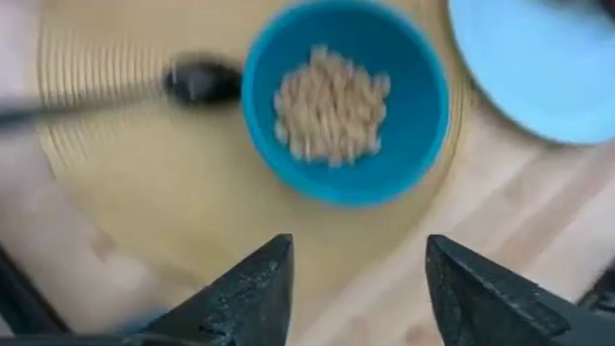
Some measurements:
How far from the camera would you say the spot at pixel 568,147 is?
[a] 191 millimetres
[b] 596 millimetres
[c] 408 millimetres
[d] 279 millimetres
c
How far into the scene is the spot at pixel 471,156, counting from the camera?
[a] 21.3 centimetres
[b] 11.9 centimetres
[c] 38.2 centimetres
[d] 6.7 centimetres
c
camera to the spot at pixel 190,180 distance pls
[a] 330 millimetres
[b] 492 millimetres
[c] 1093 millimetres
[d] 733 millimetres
a
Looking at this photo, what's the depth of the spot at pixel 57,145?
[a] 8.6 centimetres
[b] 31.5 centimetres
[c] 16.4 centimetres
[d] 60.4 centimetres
b
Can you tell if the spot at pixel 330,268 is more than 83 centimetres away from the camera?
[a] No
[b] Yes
a
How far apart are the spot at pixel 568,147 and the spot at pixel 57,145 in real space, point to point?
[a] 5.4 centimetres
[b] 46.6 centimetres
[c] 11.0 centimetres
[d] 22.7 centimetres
b
